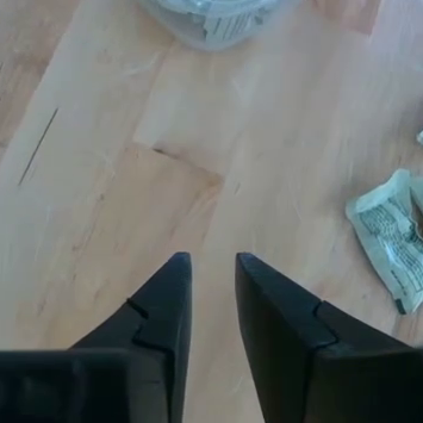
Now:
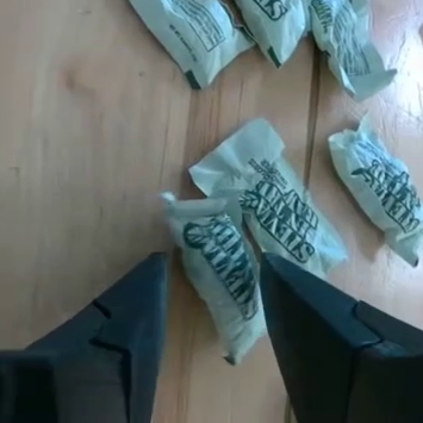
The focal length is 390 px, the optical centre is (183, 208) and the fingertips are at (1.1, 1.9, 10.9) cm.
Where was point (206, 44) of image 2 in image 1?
[416, 287]
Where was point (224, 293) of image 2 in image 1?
out of view
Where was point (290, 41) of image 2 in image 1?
out of view
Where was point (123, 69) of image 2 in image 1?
[352, 292]
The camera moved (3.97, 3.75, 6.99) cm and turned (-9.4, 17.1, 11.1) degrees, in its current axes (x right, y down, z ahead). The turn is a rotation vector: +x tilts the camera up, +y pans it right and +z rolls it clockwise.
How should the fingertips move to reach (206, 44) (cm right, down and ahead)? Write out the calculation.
Same point in image 1: (416, 287)
Lens distortion: small
With the camera's turn undone = (416, 287) rotated by (9.4, -17.1, -11.1) degrees = (281, 187)
Shift in y = 187 - 44 = 143 px
Pixels from centre = 187 - 208 = -21 px
Depth = (focal length * move down - pixels from centre * move ahead) / shift = (390 * 3.75 - (-21) * 6.99) / 143 = (1462.5 - (-146.79)) / 143 = 1609.29 / 143 = 11.3 cm
Right of the camera = (x - centre x) * depth / focal length = (206 - 183) * 11.3 / 390 = 0.7 cm
Down from the camera = (y - centre y) * depth / focal length = (44 - 208) * 11.3 / 390 = -4.8 cm
Offset = (right, down, depth) - fingertips = (0.7, -4.8, 11.3) - (1.1, 1.9, 10.9) = (-0.4, -6.7, 0.4) cm
Between the fingers? no
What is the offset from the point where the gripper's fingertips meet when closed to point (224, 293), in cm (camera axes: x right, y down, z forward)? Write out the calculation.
Same point in image 1: out of view, so can't triangulate
Estimated depth: about 10.6 cm
Right of the camera = (x - centre x) * depth / focal length = (224 - 183) * 10.6 / 390 = 1.1 cm
Down from the camera = (y - centre y) * depth / focal length = (293 - 208) * 10.6 / 390 = 2.3 cm
Offset = (right, down, depth) - fingertips = (1.1, 2.3, 10.6) - (1.1, 1.9, 10.9) = (0.0, 0.4, -0.3) cm
Between the fingers? yes
